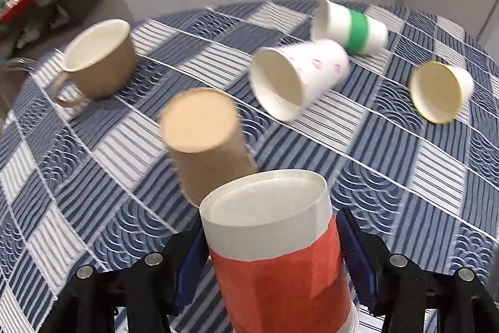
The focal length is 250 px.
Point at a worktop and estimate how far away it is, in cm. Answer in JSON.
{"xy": [457, 177], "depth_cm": 23.2}
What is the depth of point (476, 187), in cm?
22.8
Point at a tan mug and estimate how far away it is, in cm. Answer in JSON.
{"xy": [100, 62], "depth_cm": 21.2}
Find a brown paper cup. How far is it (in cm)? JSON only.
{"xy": [205, 141], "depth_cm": 13.9}
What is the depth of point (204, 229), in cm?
8.9
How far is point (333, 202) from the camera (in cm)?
21.2
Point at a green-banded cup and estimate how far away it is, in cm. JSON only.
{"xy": [350, 28], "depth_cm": 27.4}
